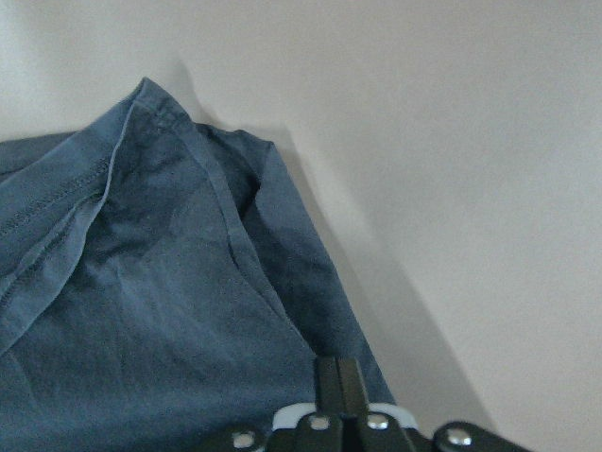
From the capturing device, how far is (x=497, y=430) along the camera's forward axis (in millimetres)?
194

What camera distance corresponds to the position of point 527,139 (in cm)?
20.4

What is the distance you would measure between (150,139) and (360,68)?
0.106 meters

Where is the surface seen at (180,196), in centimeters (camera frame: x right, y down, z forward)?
(-5.6, -1.4, 20.5)

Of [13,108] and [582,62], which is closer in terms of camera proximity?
[582,62]

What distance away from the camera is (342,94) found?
0.213m

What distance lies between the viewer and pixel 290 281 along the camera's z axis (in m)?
0.196

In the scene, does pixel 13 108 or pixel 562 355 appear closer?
pixel 562 355

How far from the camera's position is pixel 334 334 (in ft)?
0.615

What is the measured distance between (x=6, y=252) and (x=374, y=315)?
6.85 inches

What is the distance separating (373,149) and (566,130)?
90 millimetres

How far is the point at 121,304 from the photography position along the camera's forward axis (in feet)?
0.657

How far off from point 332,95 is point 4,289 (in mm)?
179

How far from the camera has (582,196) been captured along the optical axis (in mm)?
201

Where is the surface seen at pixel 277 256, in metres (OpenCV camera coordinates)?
(-0.011, 0.014, 0.199)

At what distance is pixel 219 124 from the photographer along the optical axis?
218 mm

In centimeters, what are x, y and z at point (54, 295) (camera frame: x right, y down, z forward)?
(-11.3, 3.2, 20.1)

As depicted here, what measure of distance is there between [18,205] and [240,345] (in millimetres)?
122

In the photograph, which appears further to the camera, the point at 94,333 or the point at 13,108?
the point at 13,108

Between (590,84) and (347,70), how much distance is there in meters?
0.114

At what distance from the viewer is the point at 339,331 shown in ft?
0.615
